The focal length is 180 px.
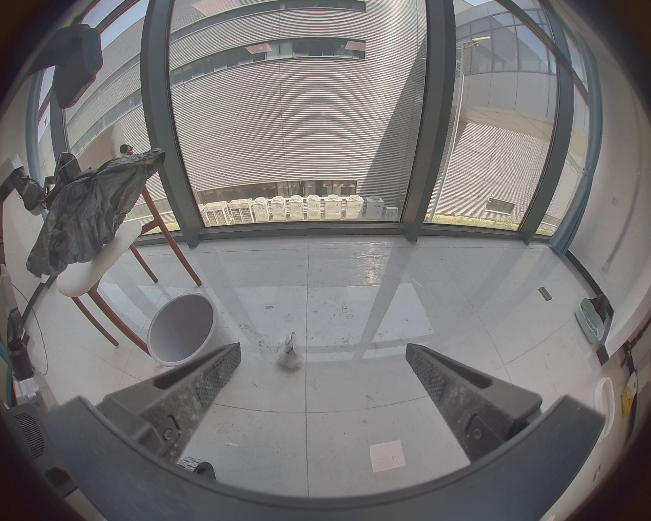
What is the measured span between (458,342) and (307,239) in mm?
948

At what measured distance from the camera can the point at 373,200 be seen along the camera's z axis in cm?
106.6

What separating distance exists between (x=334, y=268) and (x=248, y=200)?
2.260 feet

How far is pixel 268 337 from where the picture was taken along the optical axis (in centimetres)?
61.4

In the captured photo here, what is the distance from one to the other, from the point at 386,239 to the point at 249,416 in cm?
111.2

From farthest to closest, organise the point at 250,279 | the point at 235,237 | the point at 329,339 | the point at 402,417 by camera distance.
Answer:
the point at 235,237, the point at 250,279, the point at 329,339, the point at 402,417

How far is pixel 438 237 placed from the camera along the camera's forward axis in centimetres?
112.2

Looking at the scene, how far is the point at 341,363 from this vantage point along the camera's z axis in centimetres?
54.3

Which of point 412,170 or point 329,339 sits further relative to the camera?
point 412,170

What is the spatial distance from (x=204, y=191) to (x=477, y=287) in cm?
171.9

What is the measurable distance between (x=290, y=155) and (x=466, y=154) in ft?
3.674

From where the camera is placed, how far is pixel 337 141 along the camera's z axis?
843 millimetres

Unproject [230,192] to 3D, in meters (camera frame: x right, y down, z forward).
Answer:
(-0.583, -0.433, 0.984)

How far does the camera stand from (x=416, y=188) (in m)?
0.930

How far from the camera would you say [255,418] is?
402 millimetres

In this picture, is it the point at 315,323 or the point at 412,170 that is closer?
the point at 315,323

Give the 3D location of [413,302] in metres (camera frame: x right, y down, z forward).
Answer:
(0.402, 0.182, 0.721)

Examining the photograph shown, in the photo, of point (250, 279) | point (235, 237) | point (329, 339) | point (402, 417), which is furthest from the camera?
point (235, 237)

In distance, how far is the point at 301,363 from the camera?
1.782 ft

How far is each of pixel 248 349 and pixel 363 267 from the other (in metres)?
0.645

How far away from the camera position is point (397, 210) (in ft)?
3.658

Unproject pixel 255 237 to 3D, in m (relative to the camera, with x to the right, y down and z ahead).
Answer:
(-0.440, -0.158, 1.093)
